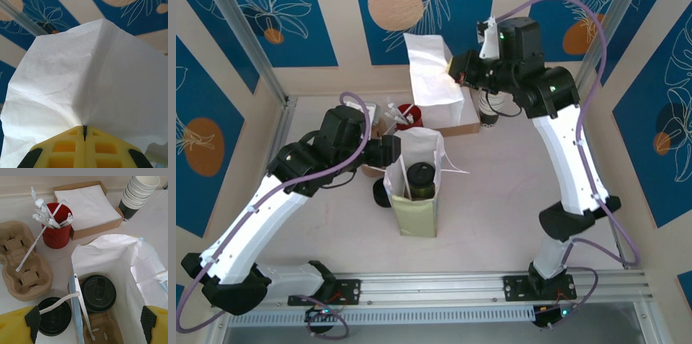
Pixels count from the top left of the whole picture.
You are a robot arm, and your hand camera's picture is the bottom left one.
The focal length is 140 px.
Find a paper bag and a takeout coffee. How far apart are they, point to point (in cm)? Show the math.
Paper bag: pixel (123, 264), depth ≈ 29.1 cm
Takeout coffee: pixel (98, 293), depth ≈ 31.5 cm
Gap across the image ≈ 8.2 cm
Depth gap = 31.5 - 29.1 = 2.4 cm
Straight-line distance = √(gap across the image² + depth gap²) = √(8.2² + 2.4²) = 8.5 cm
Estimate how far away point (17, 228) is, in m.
0.388
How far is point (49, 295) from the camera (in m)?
0.413
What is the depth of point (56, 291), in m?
0.420
